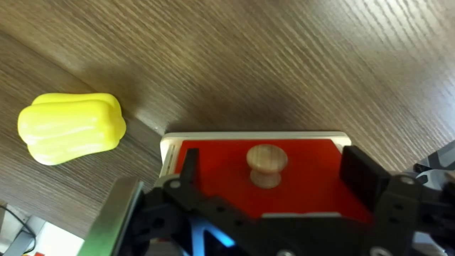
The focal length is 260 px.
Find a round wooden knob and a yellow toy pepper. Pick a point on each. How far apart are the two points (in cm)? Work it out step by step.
Round wooden knob: pixel (267, 159), depth ≈ 16.1 cm
Yellow toy pepper: pixel (71, 128), depth ≈ 17.2 cm
Offset across the image ≈ 12.9 cm
Depth offset = 17.2 - 16.1 = 1.1 cm
Distance = sqrt(offset across the image^2 + depth offset^2) = sqrt(12.9^2 + 1.1^2) = 12.9 cm
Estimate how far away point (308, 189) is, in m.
0.15
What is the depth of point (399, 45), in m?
0.18
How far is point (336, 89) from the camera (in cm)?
19.4
